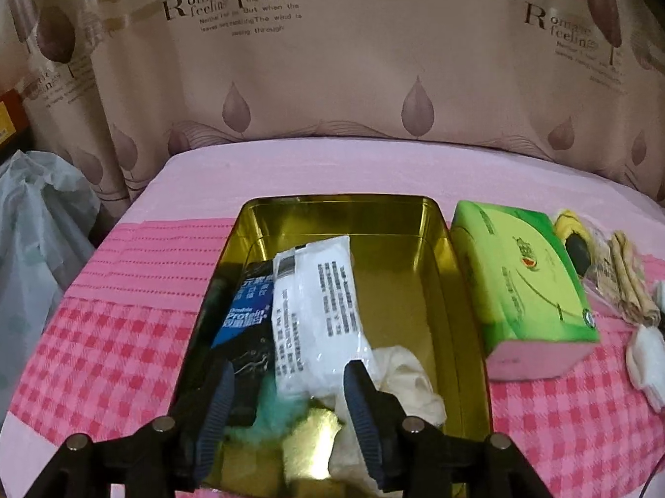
**Hit the green tissue pack from its right side, as seen in the image: would it move toward the picture's middle?**
yes

**If the blue packet at 250,313 shifted slightly left in the frame, would the horizontal distance between the blue packet at 250,313 and the green tissue pack shrink?**
no

